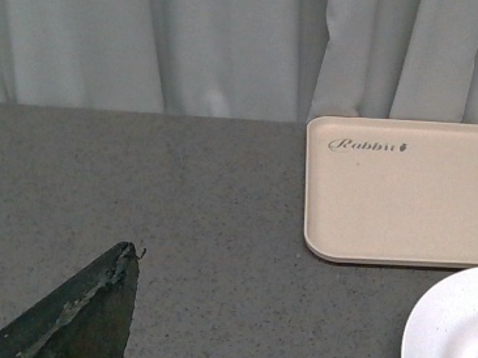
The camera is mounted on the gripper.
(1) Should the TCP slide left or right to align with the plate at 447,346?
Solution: Right
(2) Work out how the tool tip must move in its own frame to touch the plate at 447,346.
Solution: Right by 103 millimeters, then down by 250 millimeters, then forward by 198 millimeters
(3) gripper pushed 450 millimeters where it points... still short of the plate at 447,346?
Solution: No
